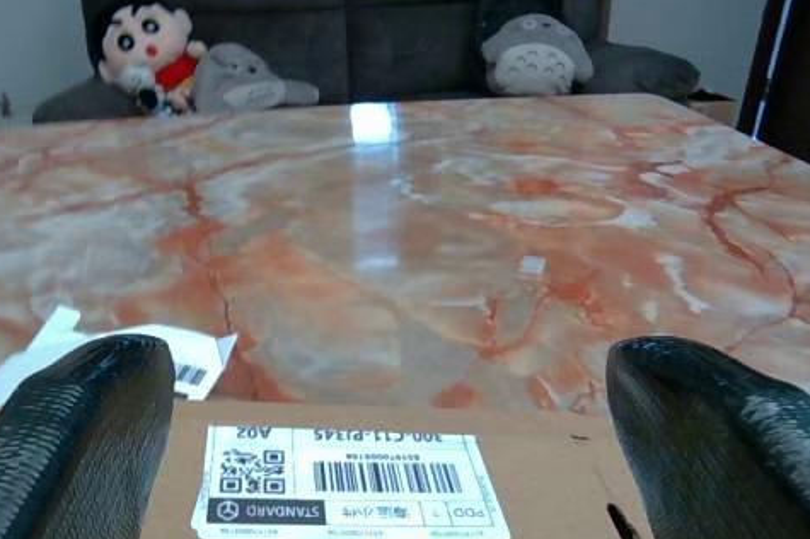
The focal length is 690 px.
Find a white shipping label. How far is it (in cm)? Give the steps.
Pixel: (352, 483)
Opposite edges: (201, 479), (497, 499)
Size in the image = sqrt((497 - 201)**2 + (499 - 479)**2) = 297 px
Real size ~ 9.6 cm
Distance from the camera = focal length * real size / size in the image = 690 * 9.6 / 297 = 22.3 cm
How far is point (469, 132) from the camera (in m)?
0.716
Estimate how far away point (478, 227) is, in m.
0.482
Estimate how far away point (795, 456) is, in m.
0.065
